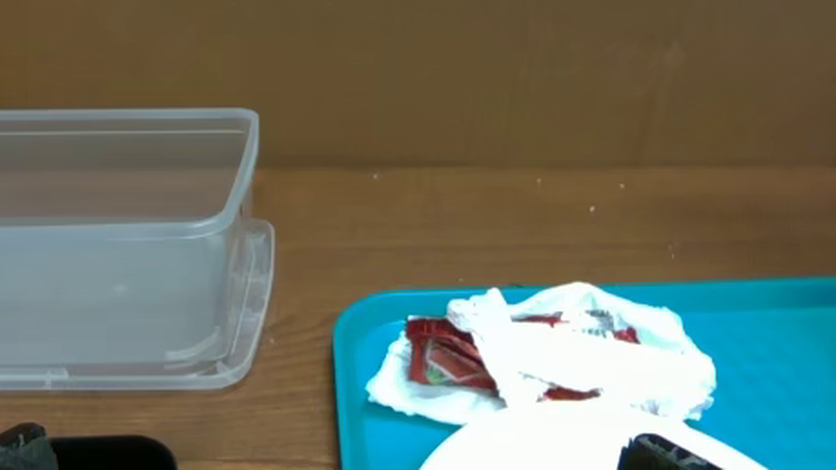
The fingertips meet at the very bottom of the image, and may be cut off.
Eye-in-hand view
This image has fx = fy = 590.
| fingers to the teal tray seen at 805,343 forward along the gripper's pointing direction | 0.24 m |
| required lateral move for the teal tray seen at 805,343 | right |
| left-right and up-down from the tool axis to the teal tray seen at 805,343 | right 0.29 m; down 0.14 m |
